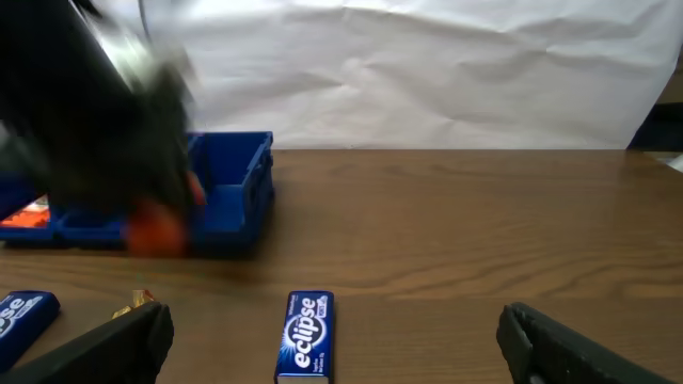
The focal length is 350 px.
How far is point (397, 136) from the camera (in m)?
0.604
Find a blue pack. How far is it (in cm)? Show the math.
Pixel: (304, 357)
Edges: (282, 336), (332, 338)
Apparent size = √((332 - 282)² + (338 - 336)²) = 50 px
Actual size ≈ 3.7 cm
Depth = focal length × actual size / apparent size = 350 × 3.7 / 50 = 25.9 cm
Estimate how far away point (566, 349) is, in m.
0.073
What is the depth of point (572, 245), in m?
0.388
